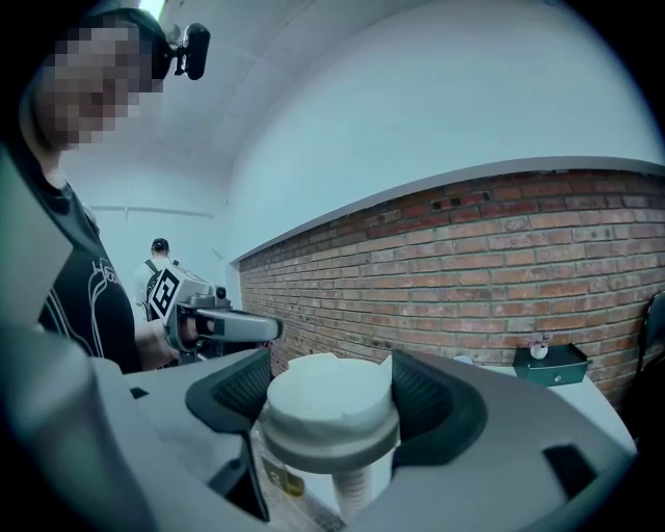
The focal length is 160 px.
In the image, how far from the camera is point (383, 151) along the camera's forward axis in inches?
20.27

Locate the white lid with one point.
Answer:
(334, 400)

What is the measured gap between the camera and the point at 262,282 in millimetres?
1493

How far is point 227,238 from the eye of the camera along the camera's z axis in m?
1.95

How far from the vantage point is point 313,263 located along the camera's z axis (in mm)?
989

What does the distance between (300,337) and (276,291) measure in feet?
1.47

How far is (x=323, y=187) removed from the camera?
2.384 feet

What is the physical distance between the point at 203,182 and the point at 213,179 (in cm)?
17.3

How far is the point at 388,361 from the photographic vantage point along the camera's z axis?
58.5 centimetres

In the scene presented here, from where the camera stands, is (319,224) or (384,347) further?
(319,224)

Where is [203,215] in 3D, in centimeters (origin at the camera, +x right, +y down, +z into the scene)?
(-180.4, -72.8, 175.3)

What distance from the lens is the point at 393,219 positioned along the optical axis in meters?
0.65

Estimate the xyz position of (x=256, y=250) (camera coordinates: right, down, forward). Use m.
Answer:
(-0.716, -0.159, 1.369)

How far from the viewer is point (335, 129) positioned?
0.67 metres

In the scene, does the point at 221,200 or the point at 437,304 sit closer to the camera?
the point at 437,304

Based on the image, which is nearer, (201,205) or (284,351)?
(284,351)

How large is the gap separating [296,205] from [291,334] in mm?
943

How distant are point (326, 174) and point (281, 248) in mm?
732
